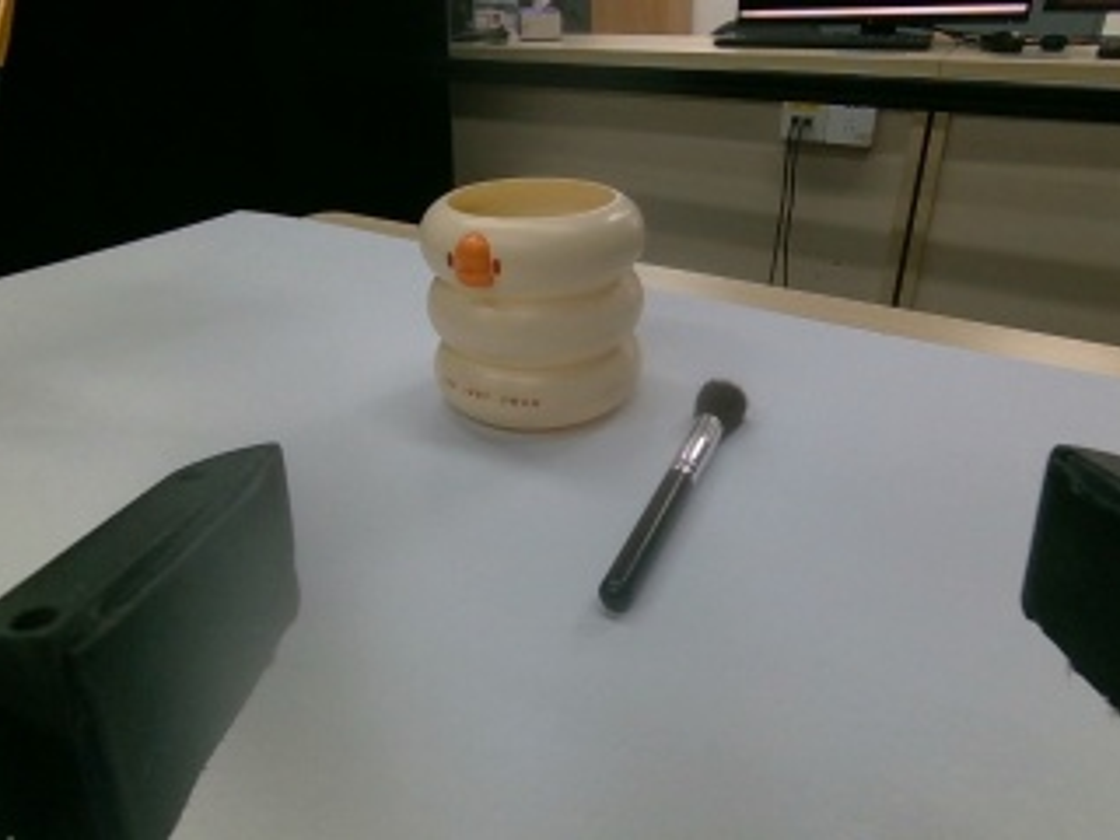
object width the cream ringed cup:
9.7 cm
camera range to the black makeup brush:
29.9 cm
camera range to the cream ringed cup:
32.4 cm
